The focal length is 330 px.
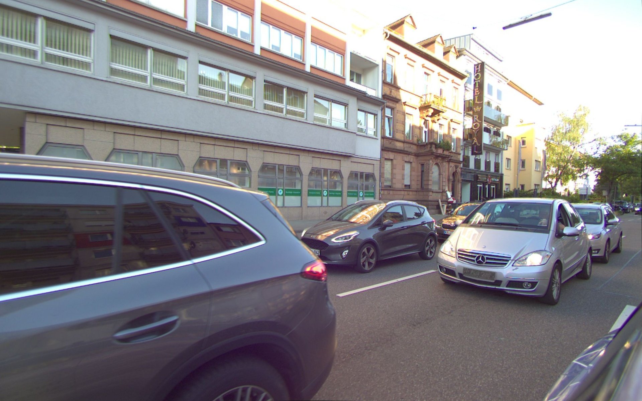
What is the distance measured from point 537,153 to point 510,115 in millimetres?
5831

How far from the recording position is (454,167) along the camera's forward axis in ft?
103

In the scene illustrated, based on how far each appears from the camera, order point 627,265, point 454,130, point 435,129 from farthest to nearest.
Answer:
point 454,130
point 435,129
point 627,265

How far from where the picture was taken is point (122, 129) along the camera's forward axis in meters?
13.1

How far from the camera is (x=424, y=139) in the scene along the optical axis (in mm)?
27021

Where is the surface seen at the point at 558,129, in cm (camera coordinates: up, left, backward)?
(850, -3178, -4361)

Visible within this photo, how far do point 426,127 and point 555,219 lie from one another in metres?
23.7

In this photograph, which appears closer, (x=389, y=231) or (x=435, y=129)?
(x=389, y=231)

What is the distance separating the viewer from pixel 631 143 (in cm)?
3873

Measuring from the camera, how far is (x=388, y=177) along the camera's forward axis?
25195 mm

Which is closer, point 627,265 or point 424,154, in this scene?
point 627,265

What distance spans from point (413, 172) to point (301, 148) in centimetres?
1182

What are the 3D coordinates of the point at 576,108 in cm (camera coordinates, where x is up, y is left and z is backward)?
(1158, -3535, -4506)

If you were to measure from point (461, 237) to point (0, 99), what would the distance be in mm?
13908

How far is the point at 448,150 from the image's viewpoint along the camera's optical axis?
91.1 ft

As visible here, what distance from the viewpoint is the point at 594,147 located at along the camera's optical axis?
43345 millimetres

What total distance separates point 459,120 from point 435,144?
7.35m

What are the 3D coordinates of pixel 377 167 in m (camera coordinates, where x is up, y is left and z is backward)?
(2.02, -4.31, -23.71)

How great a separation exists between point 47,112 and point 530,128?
155 ft

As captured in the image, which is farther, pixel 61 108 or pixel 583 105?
pixel 583 105

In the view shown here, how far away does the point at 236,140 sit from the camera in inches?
646

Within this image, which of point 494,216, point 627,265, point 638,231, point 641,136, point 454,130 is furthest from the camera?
point 641,136

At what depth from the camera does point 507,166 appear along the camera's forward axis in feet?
134
